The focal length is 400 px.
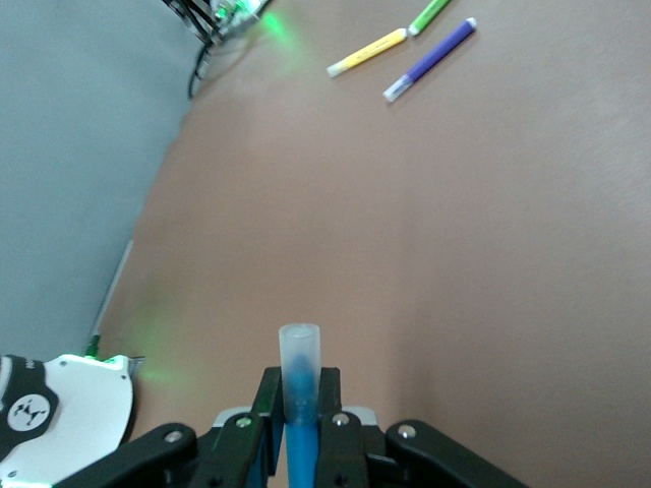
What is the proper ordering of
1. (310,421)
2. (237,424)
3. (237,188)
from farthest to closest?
(237,188) > (310,421) > (237,424)

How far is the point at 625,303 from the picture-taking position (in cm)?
25.3

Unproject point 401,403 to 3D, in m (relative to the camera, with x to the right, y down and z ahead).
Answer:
(0.058, 0.125, 0.311)

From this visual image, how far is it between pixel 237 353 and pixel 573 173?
1.244 ft

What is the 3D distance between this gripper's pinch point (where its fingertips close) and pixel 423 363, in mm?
178

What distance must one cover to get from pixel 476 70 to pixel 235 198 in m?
0.386

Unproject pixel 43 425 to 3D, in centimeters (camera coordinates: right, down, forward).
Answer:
(-31.9, 20.2, 43.7)

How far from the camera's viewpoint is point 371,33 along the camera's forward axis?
615 millimetres

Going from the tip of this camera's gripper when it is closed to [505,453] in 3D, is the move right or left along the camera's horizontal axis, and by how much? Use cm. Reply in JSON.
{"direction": "right", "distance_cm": 12.6}

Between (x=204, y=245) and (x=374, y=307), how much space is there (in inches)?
13.68

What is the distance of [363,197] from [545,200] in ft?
0.623

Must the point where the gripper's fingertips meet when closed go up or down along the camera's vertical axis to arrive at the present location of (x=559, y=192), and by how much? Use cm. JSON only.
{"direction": "up", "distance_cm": 10.2}

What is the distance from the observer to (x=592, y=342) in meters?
0.254

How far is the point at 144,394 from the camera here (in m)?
0.526

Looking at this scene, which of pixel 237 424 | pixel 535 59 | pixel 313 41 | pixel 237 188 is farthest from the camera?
pixel 313 41

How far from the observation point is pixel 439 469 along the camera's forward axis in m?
0.093

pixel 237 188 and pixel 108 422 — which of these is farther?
pixel 237 188

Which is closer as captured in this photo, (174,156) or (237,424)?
(237,424)

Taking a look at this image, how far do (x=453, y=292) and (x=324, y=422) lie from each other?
237 millimetres

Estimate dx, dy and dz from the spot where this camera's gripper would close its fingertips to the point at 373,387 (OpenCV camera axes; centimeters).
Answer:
(5.0, 6.1, 16.8)

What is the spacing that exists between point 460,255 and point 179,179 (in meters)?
0.644

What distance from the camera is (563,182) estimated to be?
1.036 feet

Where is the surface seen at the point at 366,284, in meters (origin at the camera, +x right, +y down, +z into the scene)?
(0.038, 0.038, 0.388)

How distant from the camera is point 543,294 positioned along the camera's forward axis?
11.25 inches

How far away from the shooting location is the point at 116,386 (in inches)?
20.71

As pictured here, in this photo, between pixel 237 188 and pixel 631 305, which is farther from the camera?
pixel 237 188

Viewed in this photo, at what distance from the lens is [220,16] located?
3.479ft
